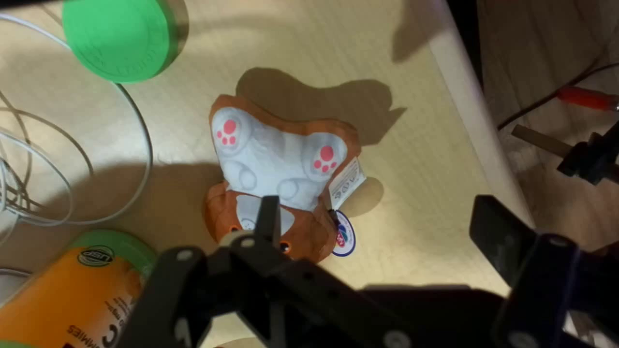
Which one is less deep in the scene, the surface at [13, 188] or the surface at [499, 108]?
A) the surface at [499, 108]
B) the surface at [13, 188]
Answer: B)
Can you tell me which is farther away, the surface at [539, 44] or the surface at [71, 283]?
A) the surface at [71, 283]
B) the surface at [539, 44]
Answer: B)
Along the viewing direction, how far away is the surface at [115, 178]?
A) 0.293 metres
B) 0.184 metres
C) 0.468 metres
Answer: A)
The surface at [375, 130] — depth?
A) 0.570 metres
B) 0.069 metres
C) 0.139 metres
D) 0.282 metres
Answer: D)
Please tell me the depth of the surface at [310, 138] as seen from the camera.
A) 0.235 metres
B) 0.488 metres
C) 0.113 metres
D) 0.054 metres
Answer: A)
